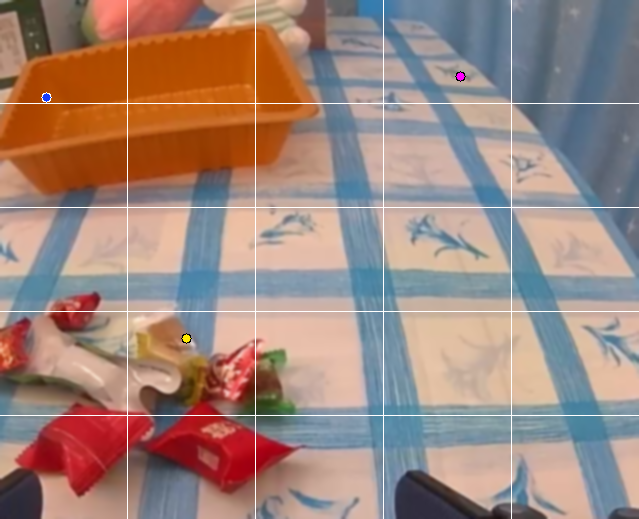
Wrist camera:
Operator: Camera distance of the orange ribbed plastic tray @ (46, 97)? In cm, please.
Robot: 52
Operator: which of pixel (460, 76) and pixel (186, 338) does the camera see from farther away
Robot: pixel (460, 76)
